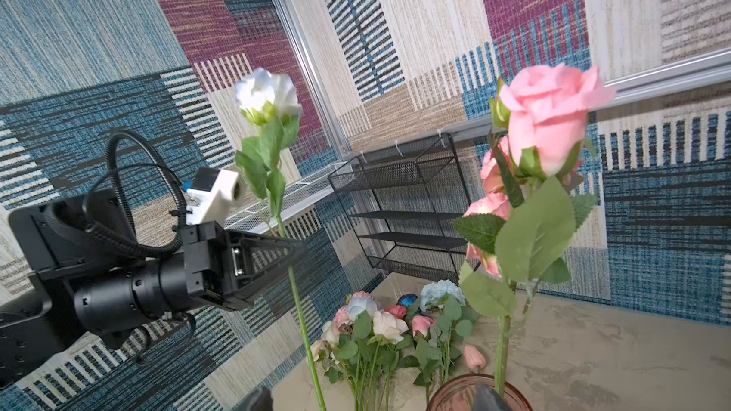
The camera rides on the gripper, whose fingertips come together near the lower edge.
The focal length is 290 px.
> teleop check: sideways distance from claw to the big leaf at (x=536, y=233) (meters)? Answer in JSON. Count right as positive.
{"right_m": 0.114}
> How far should I advance the hand so its fingertips are level with the big leaf at (x=536, y=233) (meters)? Answer in JSON.
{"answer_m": 0.123}
